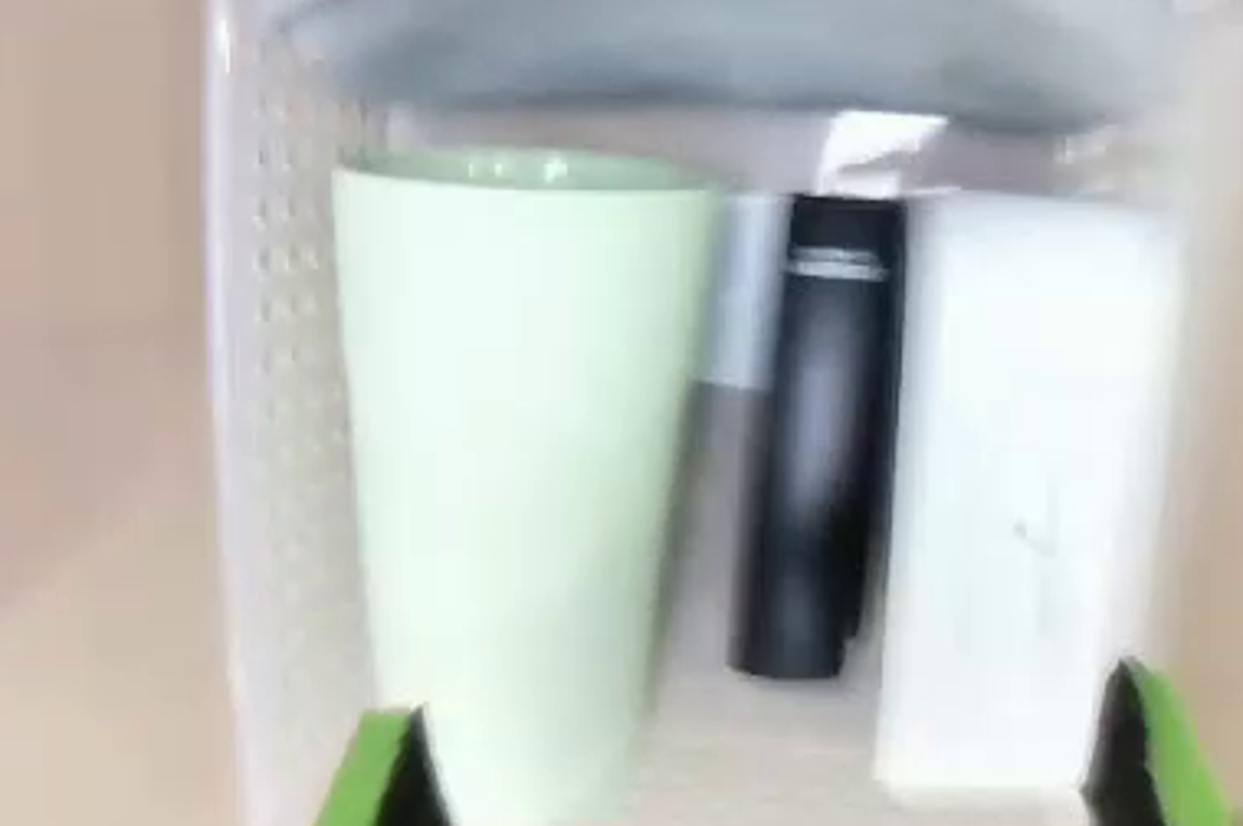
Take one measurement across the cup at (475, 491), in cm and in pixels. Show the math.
True span ~ 7.2 cm
Edges: (355, 491), (673, 491)
Apparent span = 673 - 355 = 318 px
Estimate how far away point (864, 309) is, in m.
0.268
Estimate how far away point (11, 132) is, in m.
0.347
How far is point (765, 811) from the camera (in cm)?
30.5
